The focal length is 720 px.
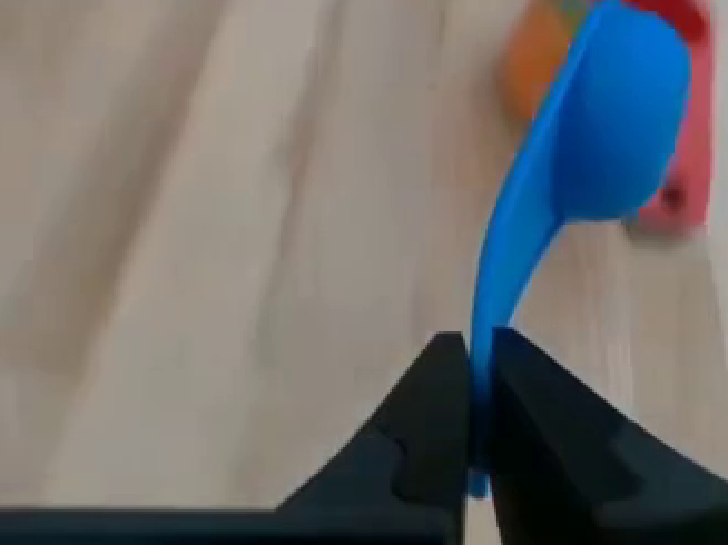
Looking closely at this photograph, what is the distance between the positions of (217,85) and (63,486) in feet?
0.49

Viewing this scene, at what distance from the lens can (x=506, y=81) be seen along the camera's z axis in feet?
1.04

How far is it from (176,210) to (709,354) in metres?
0.22

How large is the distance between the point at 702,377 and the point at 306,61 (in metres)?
0.20

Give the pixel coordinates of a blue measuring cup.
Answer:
(624,96)

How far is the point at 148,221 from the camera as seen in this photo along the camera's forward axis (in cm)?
23.6

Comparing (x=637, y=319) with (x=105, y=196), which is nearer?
(x=105, y=196)

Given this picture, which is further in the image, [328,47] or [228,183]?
[328,47]

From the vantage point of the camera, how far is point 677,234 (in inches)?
12.65

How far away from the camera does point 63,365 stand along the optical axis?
20.7 centimetres

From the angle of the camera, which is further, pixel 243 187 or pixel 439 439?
pixel 243 187

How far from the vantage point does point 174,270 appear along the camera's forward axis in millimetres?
232

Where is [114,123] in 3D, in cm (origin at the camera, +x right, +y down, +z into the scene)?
(-8.5, -5.1, 24.8)

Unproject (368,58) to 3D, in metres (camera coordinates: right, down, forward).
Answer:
(0.002, -0.092, 0.305)

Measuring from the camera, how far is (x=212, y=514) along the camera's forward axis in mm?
37

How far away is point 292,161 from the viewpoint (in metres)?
0.27

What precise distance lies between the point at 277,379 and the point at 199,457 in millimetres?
33

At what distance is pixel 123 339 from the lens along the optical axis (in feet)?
0.71
